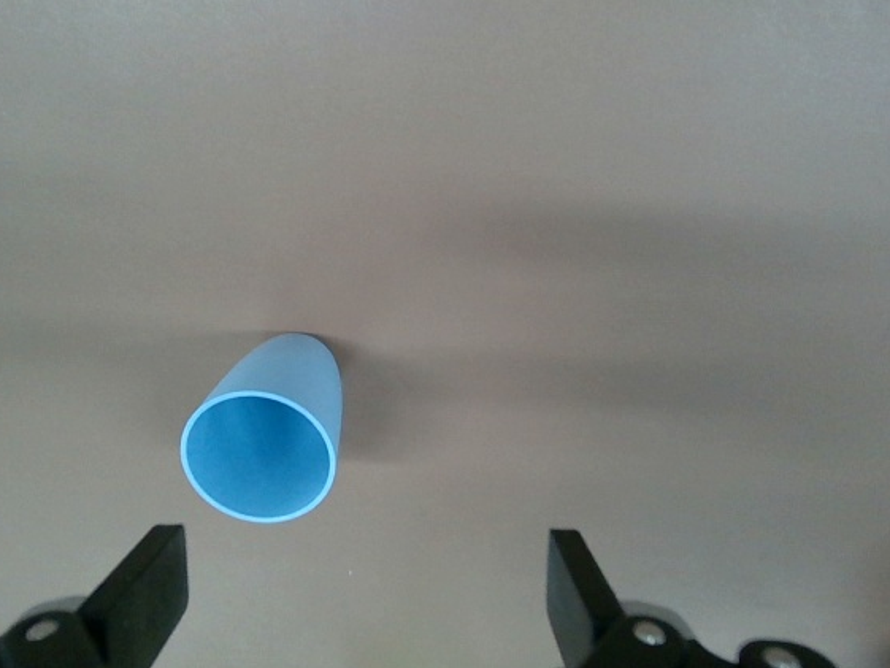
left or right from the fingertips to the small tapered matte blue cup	left
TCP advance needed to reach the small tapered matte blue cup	20.4 centimeters
